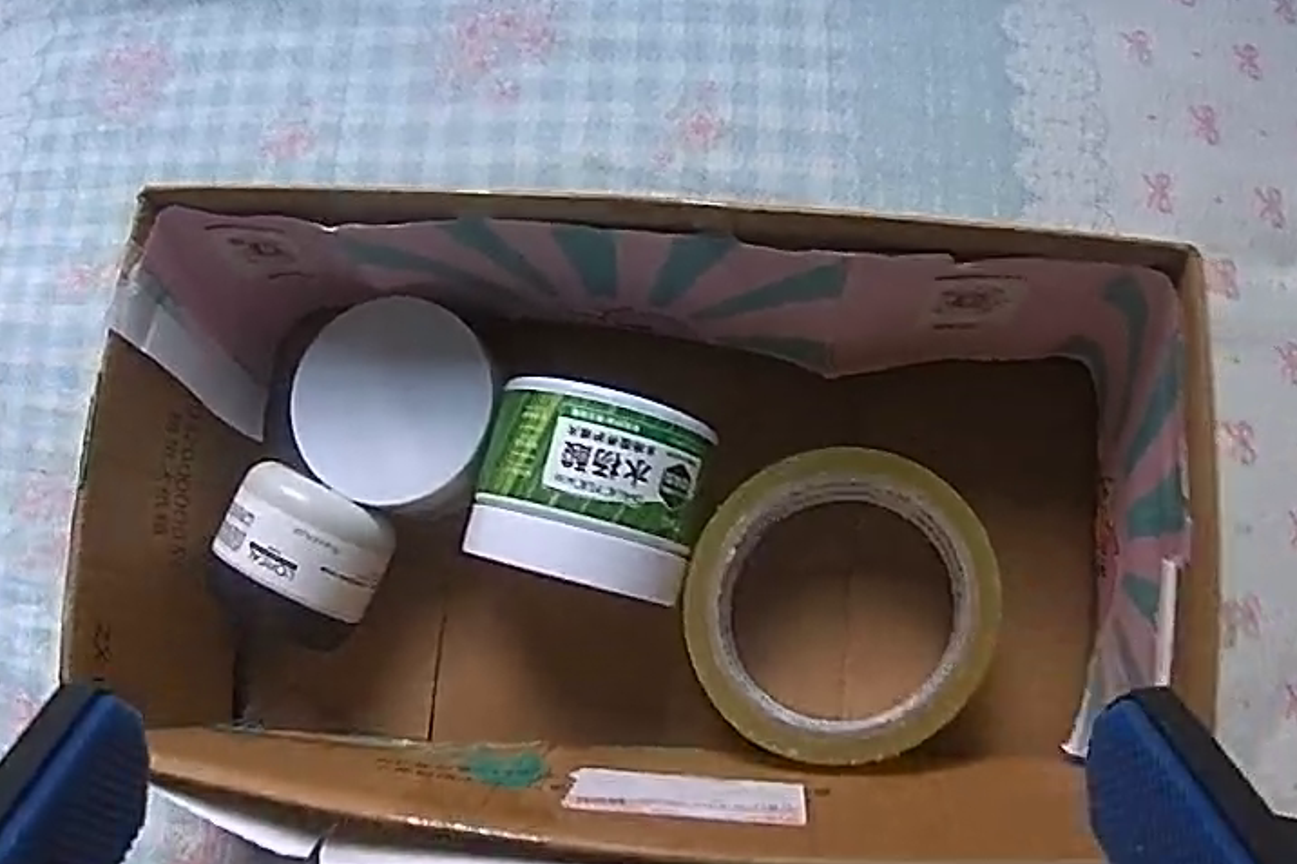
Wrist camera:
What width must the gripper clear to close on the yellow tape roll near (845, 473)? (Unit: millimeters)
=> 96 millimeters
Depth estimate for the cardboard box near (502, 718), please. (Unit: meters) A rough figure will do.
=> 0.36 meters
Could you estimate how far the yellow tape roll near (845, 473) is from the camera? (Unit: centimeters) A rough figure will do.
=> 33 centimeters
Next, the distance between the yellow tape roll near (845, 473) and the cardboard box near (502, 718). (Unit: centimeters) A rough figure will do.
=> 14 centimeters
